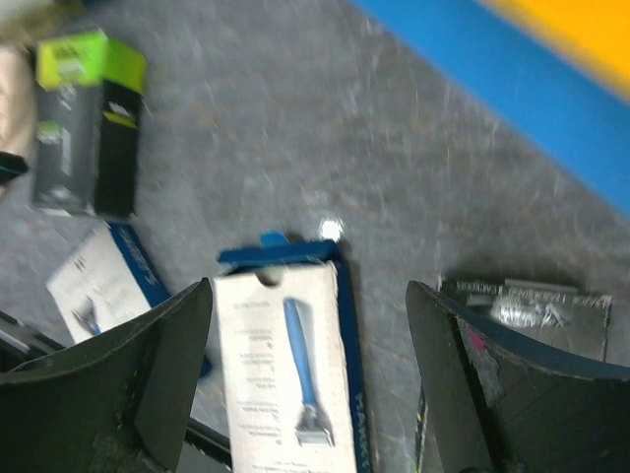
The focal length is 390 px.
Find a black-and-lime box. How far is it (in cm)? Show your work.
Pixel: (91, 76)
Opposite edges: (79, 213), (93, 31)
Size in pixels = √((93 − 79)² + (213 − 31)²) = 183 px
Actual size ≈ 18.6 cm
Distance from the camera = focal length × actual size / size in pixels = 390 × 18.6 / 183 = 39.6 cm
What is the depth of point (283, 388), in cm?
31.5
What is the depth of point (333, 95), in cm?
34.4
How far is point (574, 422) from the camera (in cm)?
5.5
